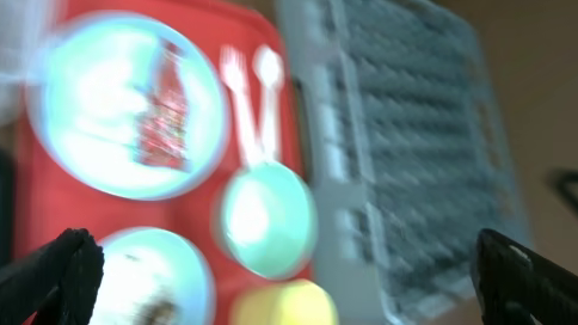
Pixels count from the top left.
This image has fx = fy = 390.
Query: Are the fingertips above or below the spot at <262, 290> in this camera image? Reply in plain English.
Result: In the camera image, the fingertips are above the spot at <262, 290>.
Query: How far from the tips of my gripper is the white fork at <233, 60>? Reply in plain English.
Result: Straight-line range from the fingertips to the white fork at <233, 60>: 40.8 cm.
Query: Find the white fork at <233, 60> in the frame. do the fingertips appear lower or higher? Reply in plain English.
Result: The fingertips are lower in the frame.
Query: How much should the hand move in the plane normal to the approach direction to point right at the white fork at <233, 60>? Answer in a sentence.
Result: To line the gripper up with the white fork at <233, 60> in its own frame, it should move 6.7 cm left and 8.5 cm down.
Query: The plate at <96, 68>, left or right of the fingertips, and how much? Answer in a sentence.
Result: Compared with the fingertips, the plate at <96, 68> sits off to the side by 18.4 cm left.
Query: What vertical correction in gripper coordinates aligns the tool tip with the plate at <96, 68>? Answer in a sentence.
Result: The TCP, moving up or down in the gripper's own frame to center on the plate at <96, 68>, needs to go 5.5 cm down.
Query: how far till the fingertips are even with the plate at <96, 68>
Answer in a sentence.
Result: In the pointing direction, the distance still to close between the jaws and the plate at <96, 68> is 28.1 cm.
